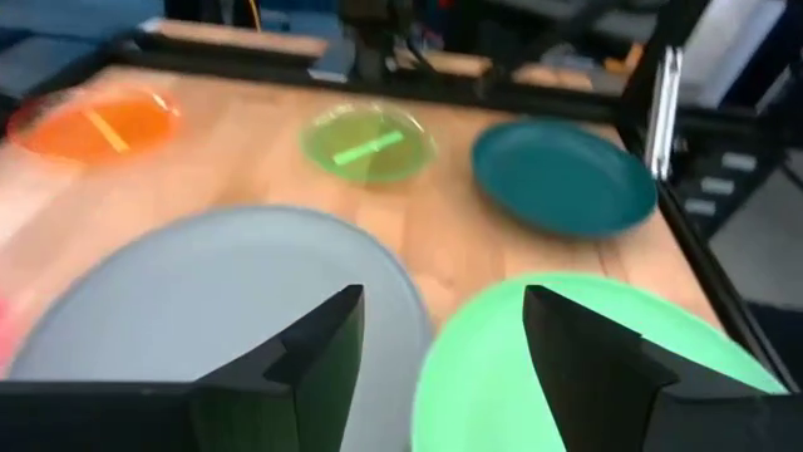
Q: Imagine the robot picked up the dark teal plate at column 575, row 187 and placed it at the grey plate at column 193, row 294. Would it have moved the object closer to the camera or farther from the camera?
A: closer
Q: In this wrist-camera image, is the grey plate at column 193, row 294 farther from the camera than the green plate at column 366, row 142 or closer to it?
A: closer
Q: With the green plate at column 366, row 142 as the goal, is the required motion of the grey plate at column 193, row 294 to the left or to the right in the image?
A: right
